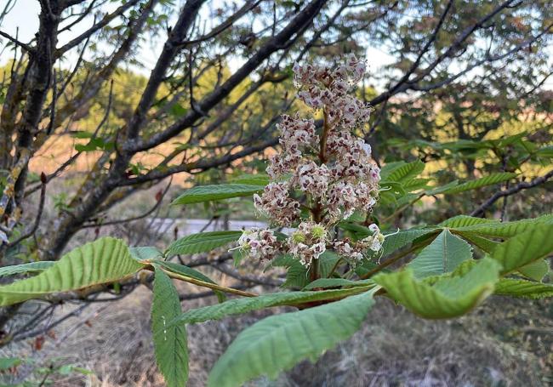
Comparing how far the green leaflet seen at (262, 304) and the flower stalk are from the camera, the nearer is the green leaflet.
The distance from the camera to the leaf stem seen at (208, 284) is 20.5 in.
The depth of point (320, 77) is 23.2 in.
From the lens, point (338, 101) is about 22.5 in away.
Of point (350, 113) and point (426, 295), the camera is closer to point (426, 295).
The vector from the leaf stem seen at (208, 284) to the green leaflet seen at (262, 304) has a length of 3.7 in.
